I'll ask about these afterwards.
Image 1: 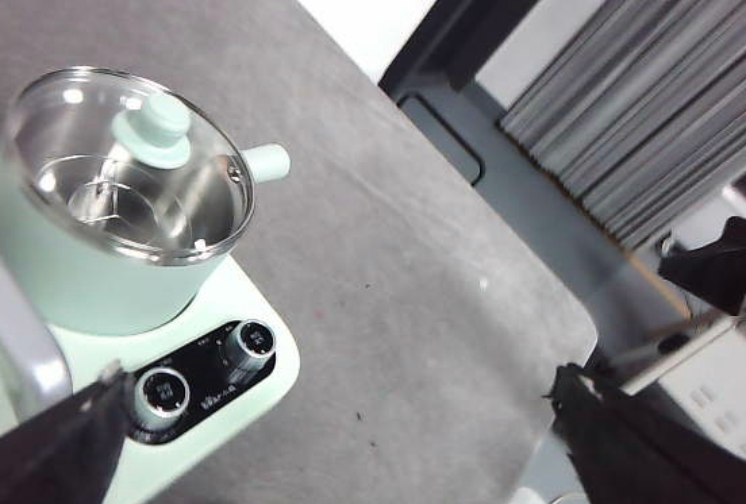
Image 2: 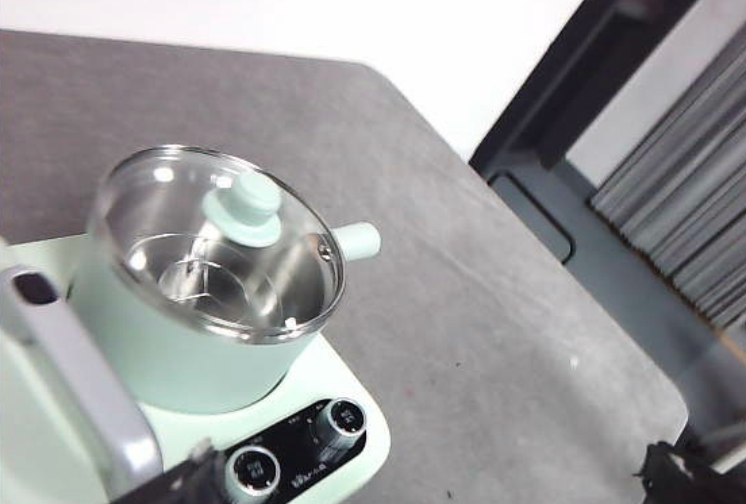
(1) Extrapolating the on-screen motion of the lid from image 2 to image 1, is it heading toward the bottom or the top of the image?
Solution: the top
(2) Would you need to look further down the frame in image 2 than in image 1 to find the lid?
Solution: yes
